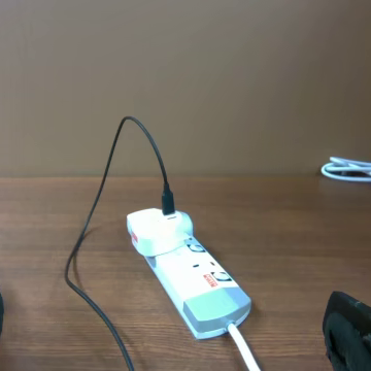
In gripper-forward terms, how far away is the socket at (187, 273) from the tips? [millimeters]

210

